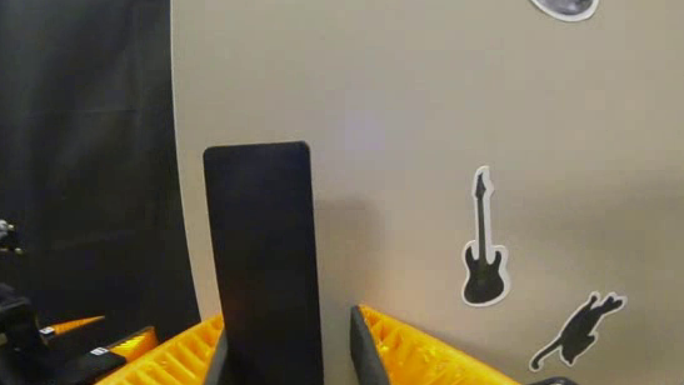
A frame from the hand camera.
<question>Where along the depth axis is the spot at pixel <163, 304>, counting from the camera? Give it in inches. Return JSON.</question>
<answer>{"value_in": 48.4}</answer>
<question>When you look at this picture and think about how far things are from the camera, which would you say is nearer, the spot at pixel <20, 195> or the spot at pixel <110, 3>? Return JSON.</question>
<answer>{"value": "spot at pixel <20, 195>"}</answer>
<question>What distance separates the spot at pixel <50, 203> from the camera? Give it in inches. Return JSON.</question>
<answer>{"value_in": 39.3}</answer>
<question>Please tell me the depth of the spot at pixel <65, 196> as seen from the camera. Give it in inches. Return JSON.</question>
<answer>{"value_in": 41.3}</answer>
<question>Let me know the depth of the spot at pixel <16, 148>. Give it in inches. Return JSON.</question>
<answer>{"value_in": 35.5}</answer>
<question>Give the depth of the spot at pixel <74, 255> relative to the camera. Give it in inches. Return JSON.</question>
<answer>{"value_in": 41.3}</answer>
